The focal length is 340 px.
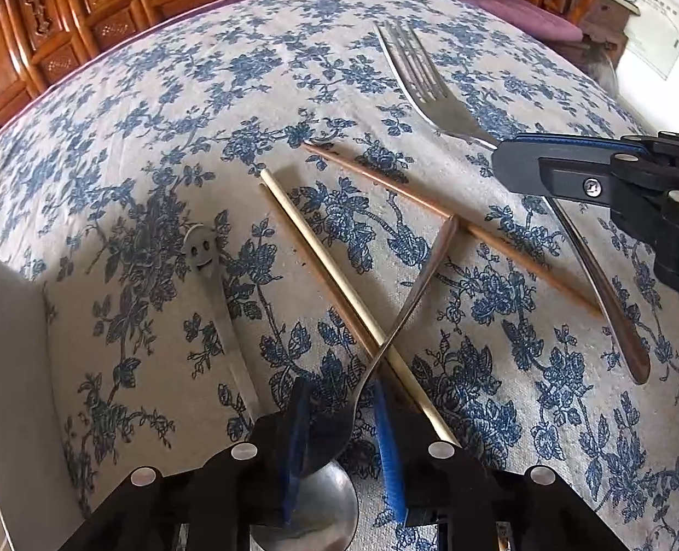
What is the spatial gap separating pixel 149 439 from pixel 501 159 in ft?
0.583

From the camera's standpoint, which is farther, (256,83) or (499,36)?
(499,36)

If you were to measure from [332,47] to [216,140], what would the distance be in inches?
6.15

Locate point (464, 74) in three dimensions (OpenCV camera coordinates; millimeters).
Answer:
(103, -172, 234)

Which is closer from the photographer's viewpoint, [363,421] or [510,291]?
[363,421]

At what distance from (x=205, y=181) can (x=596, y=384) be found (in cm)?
23.6

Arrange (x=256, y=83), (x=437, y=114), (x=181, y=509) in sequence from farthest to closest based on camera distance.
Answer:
1. (x=256, y=83)
2. (x=437, y=114)
3. (x=181, y=509)

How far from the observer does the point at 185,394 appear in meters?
0.127

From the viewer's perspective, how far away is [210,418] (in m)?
0.122

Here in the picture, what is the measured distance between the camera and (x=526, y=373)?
12.5 cm

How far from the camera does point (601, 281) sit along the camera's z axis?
0.307 feet

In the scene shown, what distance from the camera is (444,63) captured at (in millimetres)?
244

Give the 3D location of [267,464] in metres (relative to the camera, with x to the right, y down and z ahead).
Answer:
(-0.018, 0.045, 0.071)

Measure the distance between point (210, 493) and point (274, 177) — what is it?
0.520 ft

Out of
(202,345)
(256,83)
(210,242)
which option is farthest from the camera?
(256,83)

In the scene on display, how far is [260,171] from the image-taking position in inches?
7.22

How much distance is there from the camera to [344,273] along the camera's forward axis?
150mm

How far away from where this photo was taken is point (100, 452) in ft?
0.370

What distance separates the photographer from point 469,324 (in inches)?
5.38

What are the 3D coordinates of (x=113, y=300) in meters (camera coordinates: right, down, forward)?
(-0.120, 0.011, 0.149)

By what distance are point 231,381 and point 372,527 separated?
82 mm

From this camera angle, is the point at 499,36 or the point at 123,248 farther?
the point at 499,36

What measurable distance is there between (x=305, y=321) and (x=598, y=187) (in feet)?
0.390
